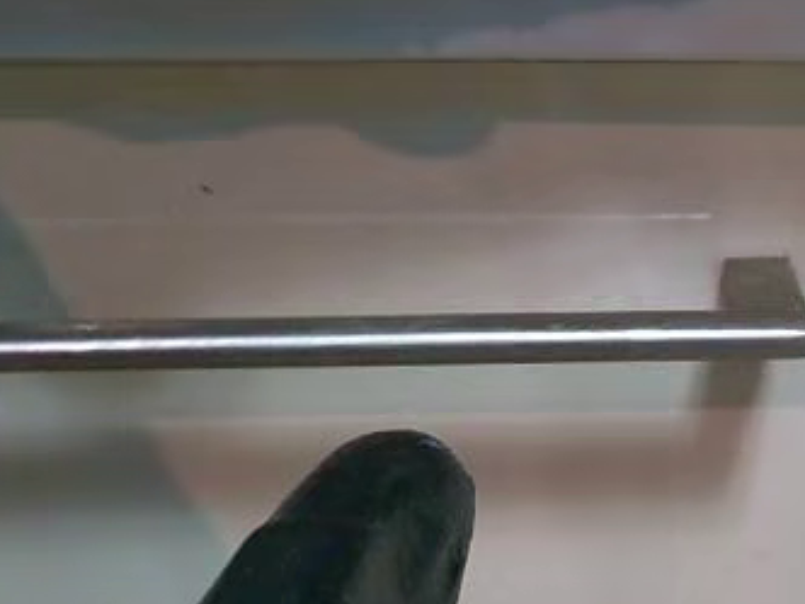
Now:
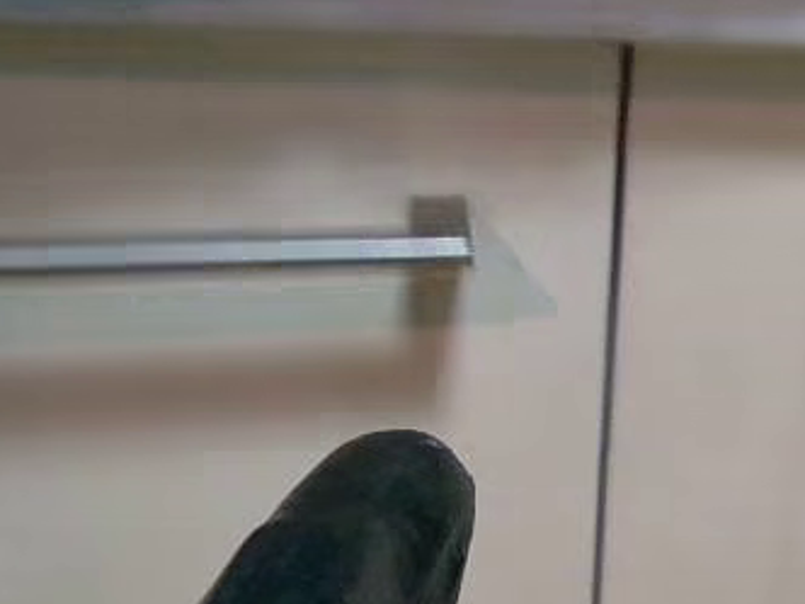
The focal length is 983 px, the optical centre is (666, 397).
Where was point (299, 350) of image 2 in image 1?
[573, 434]
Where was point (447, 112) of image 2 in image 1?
[781, 156]
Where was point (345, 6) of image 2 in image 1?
[685, 30]
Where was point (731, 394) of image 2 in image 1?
out of view
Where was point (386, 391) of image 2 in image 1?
[667, 480]
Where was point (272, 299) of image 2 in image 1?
[549, 377]
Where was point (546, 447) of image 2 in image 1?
out of view
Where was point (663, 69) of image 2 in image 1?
out of view
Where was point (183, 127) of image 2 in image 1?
[463, 177]
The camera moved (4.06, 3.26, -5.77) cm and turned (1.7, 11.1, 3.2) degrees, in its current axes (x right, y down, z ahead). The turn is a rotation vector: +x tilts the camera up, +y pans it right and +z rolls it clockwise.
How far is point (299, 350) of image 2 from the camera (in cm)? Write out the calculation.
In image 1: (573, 434)
Lens distortion: small
With the camera's turn undone = (573, 434) rotated by (-1.7, -11.1, -3.2) degrees = (378, 476)
Disparity in y = 476 - 350 = 126 px
Pixels from centre = 476 - 397 = 79 px
Depth = (focal length · move down - pixels from centre · move ahead) / disparity = (983 · 3.26 - 79 · (-5.77)) / 126 = (3204.58 - (-455.83)) / 126 = 3660.41 / 126 = 29.1 cm
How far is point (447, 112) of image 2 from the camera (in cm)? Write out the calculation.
In image 1: (781, 156)
Lens distortion: small
With the camera's turn undone = (781, 156) rotated by (-1.7, -11.1, -3.2) degrees = (577, 187)
Disparity in x = 577 - 447 = 130 px
Pixels from centre = 577 - 666 = -89 px
Depth = (focal length · move right - pixels from centre · move ahead) / disparity = (983 · 4.06 - (-89) · (-5.77)) / 130 = (3990.98 - 513.53) / 130 = 3477.45 / 130 = 26.7 cm
